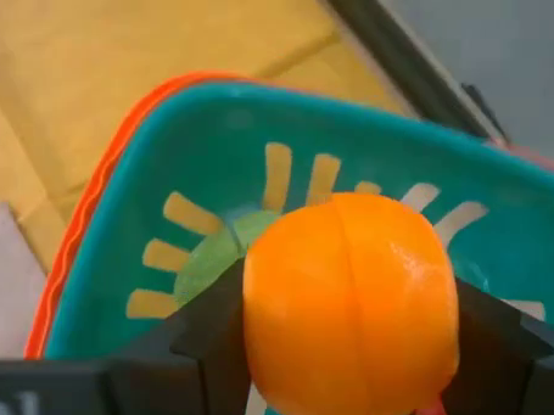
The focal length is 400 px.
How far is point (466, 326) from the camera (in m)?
0.075
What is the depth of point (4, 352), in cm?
23.2
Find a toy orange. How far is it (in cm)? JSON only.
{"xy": [350, 296], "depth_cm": 7.4}
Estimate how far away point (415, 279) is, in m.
0.076
